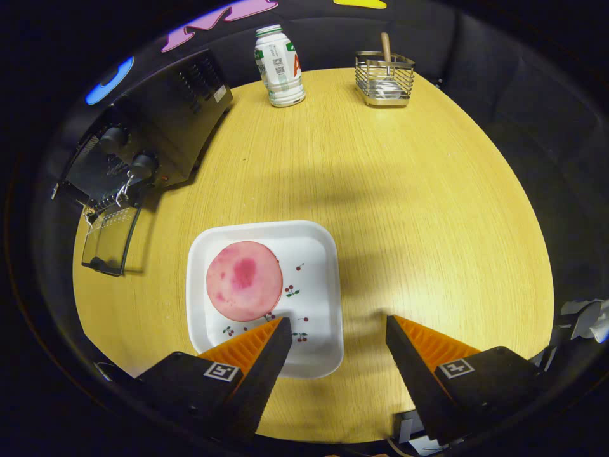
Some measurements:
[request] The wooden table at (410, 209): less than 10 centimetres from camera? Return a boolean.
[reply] False
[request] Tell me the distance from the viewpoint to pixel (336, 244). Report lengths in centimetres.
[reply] 19.0
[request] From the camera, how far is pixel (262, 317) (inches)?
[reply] 6.9
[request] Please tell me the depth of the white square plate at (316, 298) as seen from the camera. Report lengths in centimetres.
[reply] 17.4
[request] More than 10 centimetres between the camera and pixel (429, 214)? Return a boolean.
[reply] True
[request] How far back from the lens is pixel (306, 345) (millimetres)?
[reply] 157
